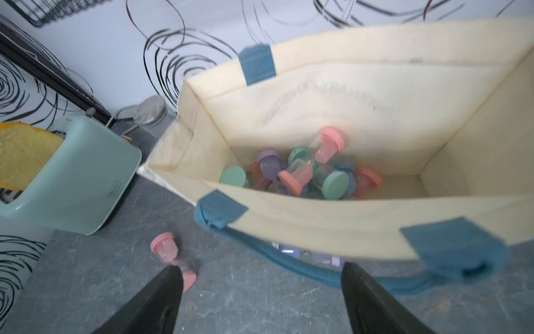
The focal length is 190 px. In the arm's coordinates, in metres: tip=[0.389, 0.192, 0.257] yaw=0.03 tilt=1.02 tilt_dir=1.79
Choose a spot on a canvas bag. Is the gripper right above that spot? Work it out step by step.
Canvas bag: pixel (423, 92)
Going straight down, the gripper lands at: (307, 281)
Offset right in the picture ≈ 0.149 m
Offset up in the picture ≈ 0.152 m
Picture right, in the arm's axes = (cos(yaw), sin(yaw)) = (cos(0.03), sin(0.03)) = (1.000, 0.030)
Picture up, in the arm's axes = (-sin(yaw), cos(yaw)) = (-0.030, 1.000)
Move = offset right × picture right + offset up × picture up = 0.149 × (1.000, 0.030) + 0.152 × (-0.030, 1.000) = (0.144, 0.156) m
Target = tip + move = (0.389, 0.192) + (0.144, 0.156) = (0.533, 0.348) m
Length of the move = √(0.144² + 0.156²) = 0.212 m
Lined up (within 0.02 m)? 0.212 ≥ 0.02, so no
